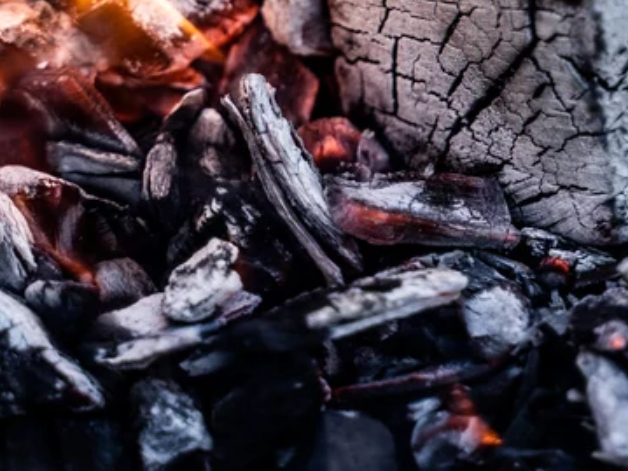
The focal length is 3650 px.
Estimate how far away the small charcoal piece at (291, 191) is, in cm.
55.9
